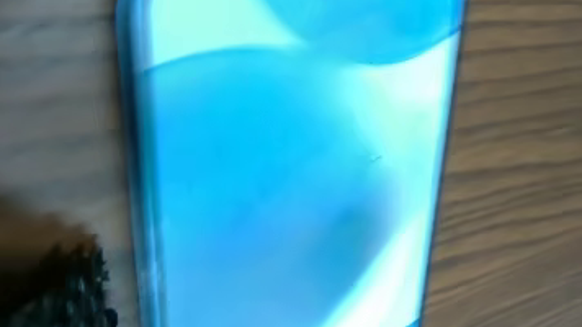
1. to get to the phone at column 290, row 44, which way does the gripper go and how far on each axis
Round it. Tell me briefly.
1 centimeter left, 4 centimeters up and 2 centimeters forward, gripper frame.
